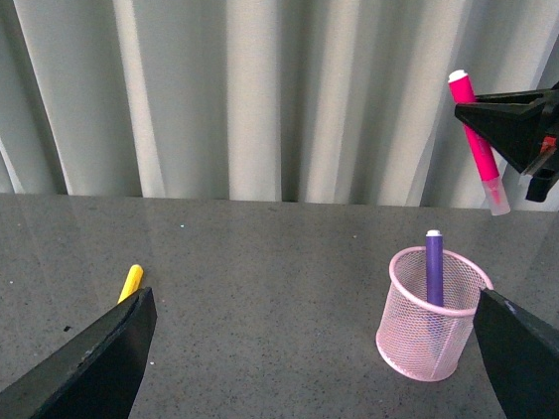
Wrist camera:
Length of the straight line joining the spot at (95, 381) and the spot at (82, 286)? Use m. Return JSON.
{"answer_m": 0.441}
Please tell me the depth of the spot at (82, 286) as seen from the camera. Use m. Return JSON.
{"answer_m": 0.461}
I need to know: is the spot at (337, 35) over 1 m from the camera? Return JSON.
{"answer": false}
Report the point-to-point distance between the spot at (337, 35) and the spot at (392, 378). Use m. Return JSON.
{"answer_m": 0.422}
